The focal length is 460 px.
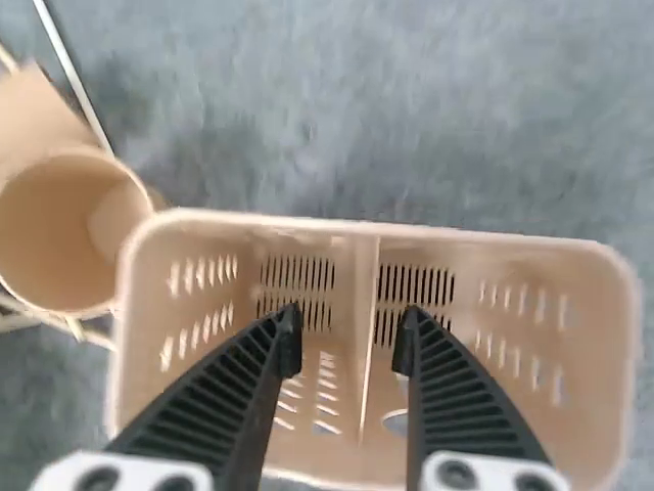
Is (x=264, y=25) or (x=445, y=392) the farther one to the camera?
(x=264, y=25)

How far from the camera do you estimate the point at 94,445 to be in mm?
293

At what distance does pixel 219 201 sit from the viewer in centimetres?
29.4

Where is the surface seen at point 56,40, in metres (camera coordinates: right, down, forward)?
(-0.171, -0.128, 0.299)

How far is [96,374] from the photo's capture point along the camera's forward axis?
0.293 m

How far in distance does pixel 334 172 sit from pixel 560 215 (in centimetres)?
14.3

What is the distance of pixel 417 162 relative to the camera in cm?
29.2

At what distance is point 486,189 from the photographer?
29.1 centimetres

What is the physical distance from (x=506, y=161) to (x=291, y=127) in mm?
136

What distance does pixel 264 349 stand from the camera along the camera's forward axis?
0.383ft

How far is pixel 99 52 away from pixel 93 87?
0.074 ft

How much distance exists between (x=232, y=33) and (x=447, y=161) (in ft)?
0.518

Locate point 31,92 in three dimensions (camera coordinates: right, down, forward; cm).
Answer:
(-15.2, -7.7, 24.2)

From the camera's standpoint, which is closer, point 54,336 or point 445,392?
point 445,392

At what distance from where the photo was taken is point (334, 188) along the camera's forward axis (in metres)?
0.293

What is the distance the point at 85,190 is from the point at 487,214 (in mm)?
244

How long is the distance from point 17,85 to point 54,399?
188mm

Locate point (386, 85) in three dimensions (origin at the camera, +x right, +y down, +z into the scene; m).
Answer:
(0.040, -0.097, 0.292)

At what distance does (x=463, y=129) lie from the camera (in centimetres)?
29.1

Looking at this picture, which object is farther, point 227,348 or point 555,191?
point 555,191

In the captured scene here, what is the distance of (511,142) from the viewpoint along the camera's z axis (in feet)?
0.953
